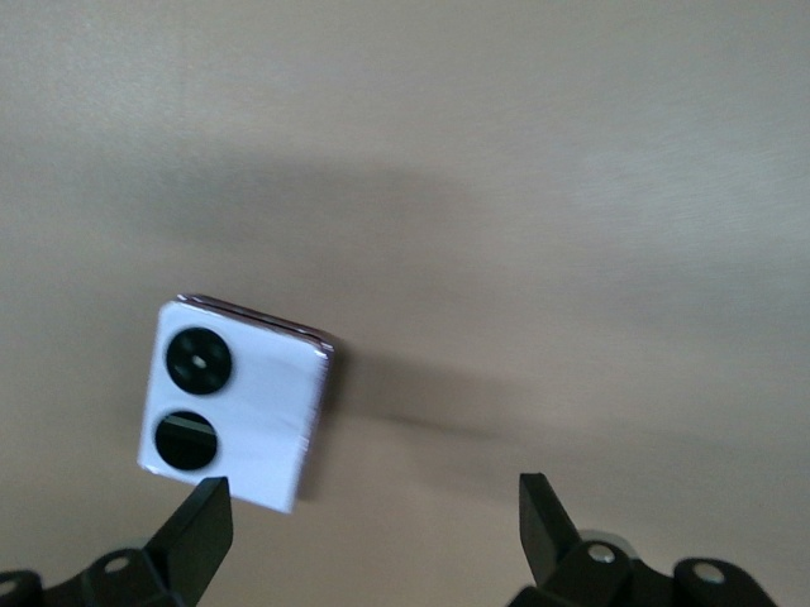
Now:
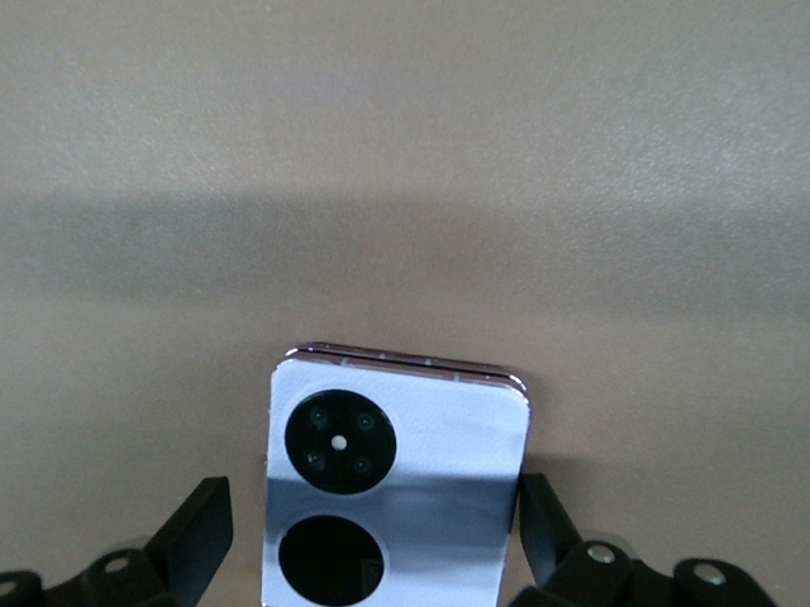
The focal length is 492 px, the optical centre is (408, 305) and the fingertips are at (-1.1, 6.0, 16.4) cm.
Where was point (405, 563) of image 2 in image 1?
[233, 447]
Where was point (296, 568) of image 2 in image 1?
[164, 443]
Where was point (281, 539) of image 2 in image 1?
[155, 422]
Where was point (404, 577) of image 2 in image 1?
[231, 456]
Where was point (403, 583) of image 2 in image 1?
[230, 460]
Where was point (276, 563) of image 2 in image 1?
[151, 438]
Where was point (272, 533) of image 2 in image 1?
[150, 417]
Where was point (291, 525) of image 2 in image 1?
[163, 413]
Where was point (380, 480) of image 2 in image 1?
[222, 390]
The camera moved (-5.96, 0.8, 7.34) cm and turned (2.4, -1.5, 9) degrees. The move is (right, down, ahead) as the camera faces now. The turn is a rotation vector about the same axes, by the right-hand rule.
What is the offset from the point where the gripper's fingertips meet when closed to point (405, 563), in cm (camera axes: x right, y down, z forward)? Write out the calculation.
In image 1: (233, 447)
Lens distortion: small
With the camera's turn undone = (233, 447) rotated by (-2.4, 1.5, -9) degrees = (271, 493)
Shift in x = 271 - 405 = -134 px
Pixels from centre = 271 - 408 = -137 px
Depth = (focal length * move right - pixels from centre * move ahead) / shift = (492 * (-5.96) - (-137) * 7.34) / (-134) = (-2932.32 - (-1005.58)) / (-134) = -1926.74 / (-134) = 14.4 cm
Right of the camera = (x - centre x) * depth / focal length = (405 - 408) * 14.4 / 492 = -0.1 cm
Down from the camera = (y - centre y) * depth / focal length = (563 - 305) * 14.4 / 492 = 7.6 cm
From the fingertips = (right, down, depth) - fingertips = (-0.1, 7.6, 14.4) - (-1.1, 6.0, 16.4) = (1.0, 1.6, -2.0) cm
Would the fingertips close on that exact spot? maybe
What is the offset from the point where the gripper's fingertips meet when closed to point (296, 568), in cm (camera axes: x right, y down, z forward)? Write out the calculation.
In image 1: (164, 443)
Lens distortion: small
With the camera's turn undone = (164, 443) rotated by (-2.4, 1.5, -9) degrees = (203, 499)
Shift in x = 203 - 296 = -93 px
Pixels from centre = 203 - 408 = -205 px
Depth = (focal length * move right - pixels from centre * move ahead) / shift = (492 * (-5.96) - (-205) * 7.34) / (-93) = (-2932.32 - (-1504.7)) / (-93) = -1427.62 / (-93) = 15.4 cm
Right of the camera = (x - centre x) * depth / focal length = (296 - 408) * 15.4 / 492 = -3.5 cm
Down from the camera = (y - centre y) * depth / focal length = (568 - 305) * 15.4 / 492 = 8.2 cm
From the fingertips = (right, down, depth) - fingertips = (-3.5, 8.2, 15.4) - (-1.1, 6.0, 16.4) = (-2.4, 2.2, -1.0) cm
Would the fingertips close on that exact spot? no
